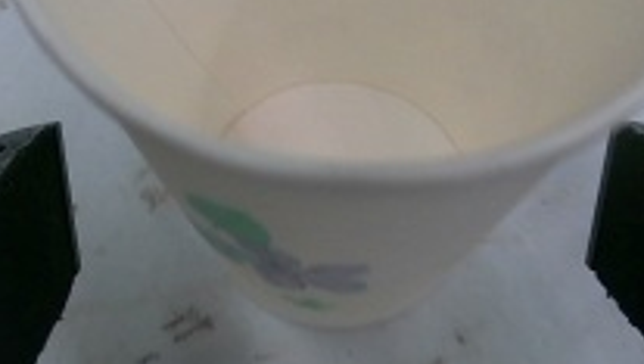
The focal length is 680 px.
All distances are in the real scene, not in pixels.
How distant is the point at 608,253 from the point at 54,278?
81 millimetres

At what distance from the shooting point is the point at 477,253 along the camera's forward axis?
13.3 cm

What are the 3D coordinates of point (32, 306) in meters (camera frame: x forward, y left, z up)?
(0.084, 0.037, -0.016)

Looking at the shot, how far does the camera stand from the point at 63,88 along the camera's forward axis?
14.9cm

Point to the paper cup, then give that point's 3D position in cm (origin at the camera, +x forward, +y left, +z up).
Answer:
(368, 29), at (13.3, -0.9, 3.0)

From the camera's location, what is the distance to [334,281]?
0.289ft

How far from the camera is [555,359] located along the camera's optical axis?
4.90 inches

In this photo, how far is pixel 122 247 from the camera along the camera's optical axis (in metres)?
0.132

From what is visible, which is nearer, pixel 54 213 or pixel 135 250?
pixel 54 213

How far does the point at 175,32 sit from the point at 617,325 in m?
0.095

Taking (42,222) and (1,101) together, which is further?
(1,101)

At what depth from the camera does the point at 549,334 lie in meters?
0.127

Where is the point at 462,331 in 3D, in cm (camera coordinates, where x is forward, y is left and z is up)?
(12.6, -2.6, -2.8)

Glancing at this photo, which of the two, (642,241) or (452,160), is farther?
(642,241)

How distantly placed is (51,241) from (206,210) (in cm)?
2.9

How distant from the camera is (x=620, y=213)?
0.102m

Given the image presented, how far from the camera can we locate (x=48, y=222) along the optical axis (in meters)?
0.090
